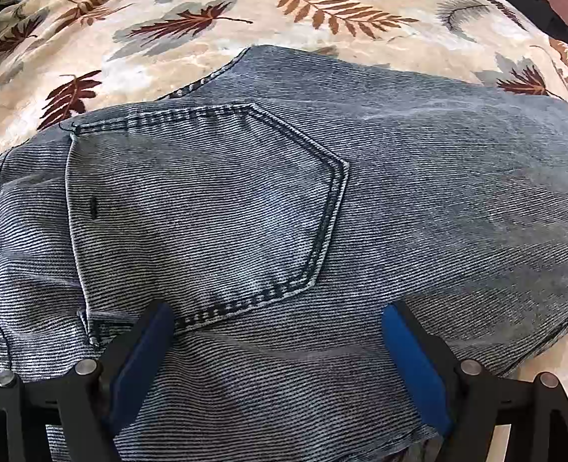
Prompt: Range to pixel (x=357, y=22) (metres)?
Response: 0.255 meters

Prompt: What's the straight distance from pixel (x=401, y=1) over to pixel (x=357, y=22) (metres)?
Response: 0.134 meters

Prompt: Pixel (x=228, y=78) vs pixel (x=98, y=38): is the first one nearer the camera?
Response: yes

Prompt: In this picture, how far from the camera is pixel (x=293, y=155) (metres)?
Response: 0.139 meters

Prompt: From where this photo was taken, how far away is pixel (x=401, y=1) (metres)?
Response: 0.304 meters

